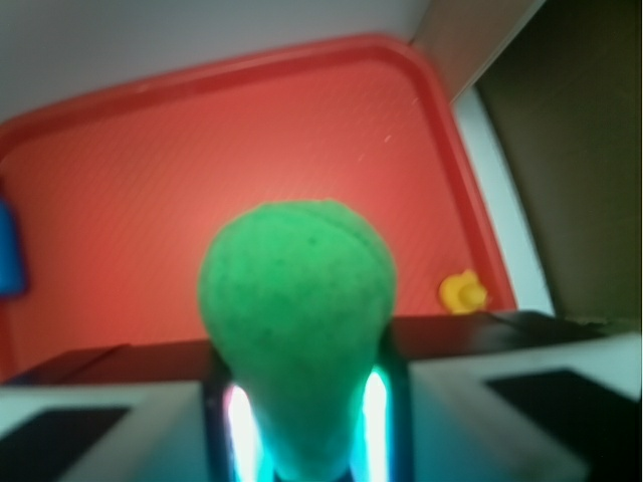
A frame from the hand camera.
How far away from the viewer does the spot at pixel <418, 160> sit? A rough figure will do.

28 cm.

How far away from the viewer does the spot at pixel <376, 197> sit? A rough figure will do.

28 cm.

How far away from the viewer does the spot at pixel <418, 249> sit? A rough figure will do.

27 cm.

